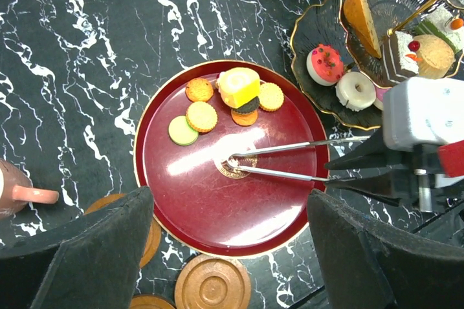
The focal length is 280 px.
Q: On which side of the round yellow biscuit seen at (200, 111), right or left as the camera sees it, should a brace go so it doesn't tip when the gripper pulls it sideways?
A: Right
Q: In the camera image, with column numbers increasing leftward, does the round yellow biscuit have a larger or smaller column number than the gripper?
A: Larger
